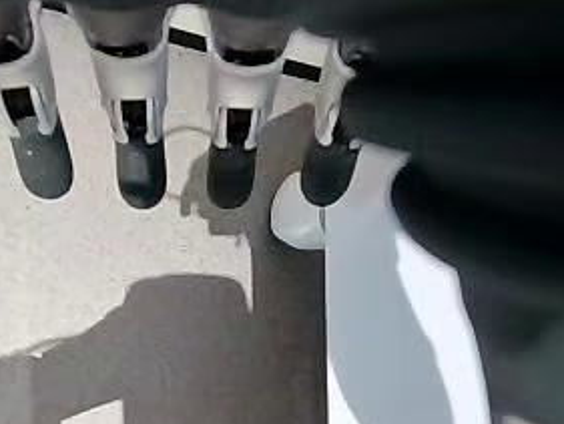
How far does the camera sit from the spot at (x=239, y=276), in cm? A rough figure will do.
Answer: The camera sees the spot at (x=239, y=276) at a depth of 82 cm.
Given the spot at (x=282, y=177) and the spot at (x=81, y=302), return the one farther from the camera.
Answer: Of the spot at (x=282, y=177) and the spot at (x=81, y=302), the one sitting further away is the spot at (x=282, y=177).
Which one is closer up, the spot at (x=11, y=216) or the spot at (x=249, y=298)?
Answer: When the spot at (x=11, y=216) and the spot at (x=249, y=298) are compared by distance to the camera, the closer is the spot at (x=11, y=216).
